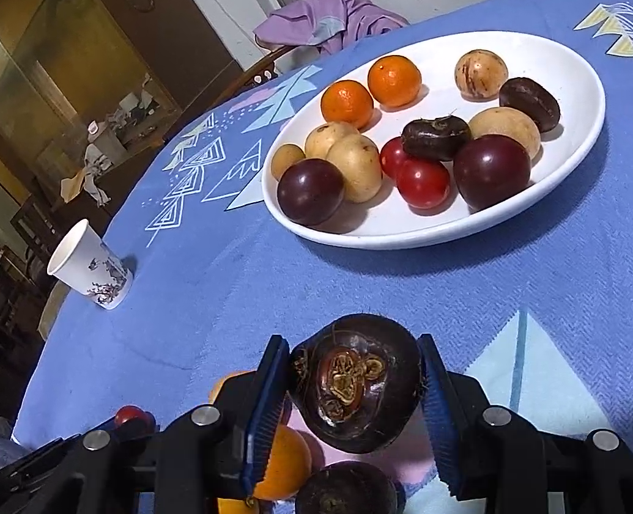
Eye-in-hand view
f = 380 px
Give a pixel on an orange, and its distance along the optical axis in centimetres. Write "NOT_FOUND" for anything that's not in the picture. 287,463, 14.1 cm
